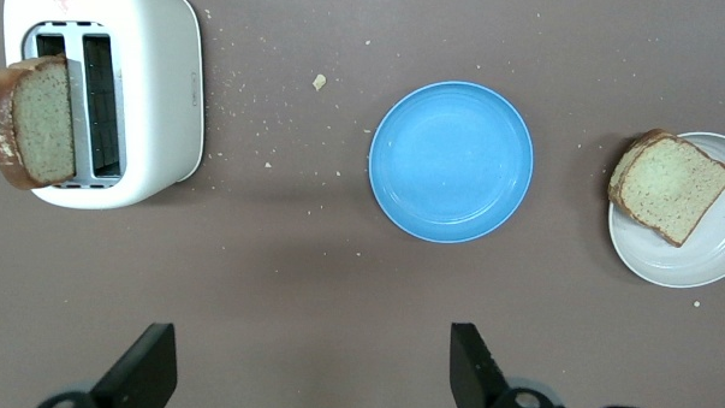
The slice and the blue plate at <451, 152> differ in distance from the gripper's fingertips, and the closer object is the slice.
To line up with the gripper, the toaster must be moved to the right in this image.
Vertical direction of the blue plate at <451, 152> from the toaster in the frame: down
